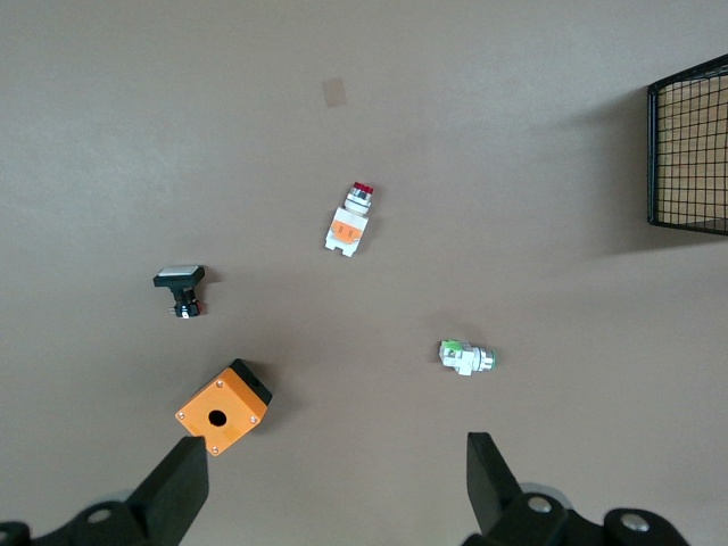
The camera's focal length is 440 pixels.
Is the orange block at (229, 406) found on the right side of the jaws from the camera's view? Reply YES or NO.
NO.
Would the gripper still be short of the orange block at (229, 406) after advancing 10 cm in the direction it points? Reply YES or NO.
YES.
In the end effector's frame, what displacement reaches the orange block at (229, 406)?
Left by 15.0 cm, down by 11.6 cm and forward by 33.4 cm.
